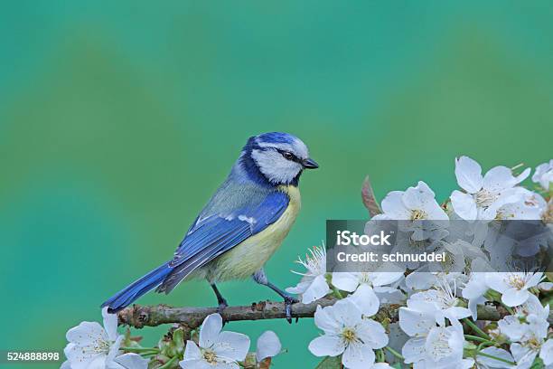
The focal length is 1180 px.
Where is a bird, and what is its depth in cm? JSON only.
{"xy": [237, 224], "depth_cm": 48.7}
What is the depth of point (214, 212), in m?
0.48
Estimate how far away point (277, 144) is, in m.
0.50
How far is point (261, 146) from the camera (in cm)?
50.0
